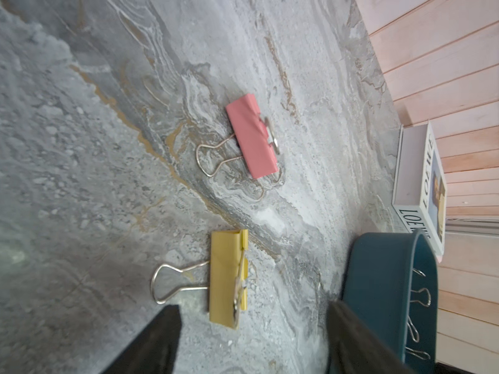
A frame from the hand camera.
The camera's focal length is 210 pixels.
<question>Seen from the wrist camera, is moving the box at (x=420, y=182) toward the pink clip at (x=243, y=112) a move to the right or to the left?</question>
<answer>left</answer>
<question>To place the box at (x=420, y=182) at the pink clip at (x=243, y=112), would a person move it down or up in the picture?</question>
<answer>up</answer>
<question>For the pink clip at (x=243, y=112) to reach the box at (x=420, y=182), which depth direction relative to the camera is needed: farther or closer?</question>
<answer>farther</answer>
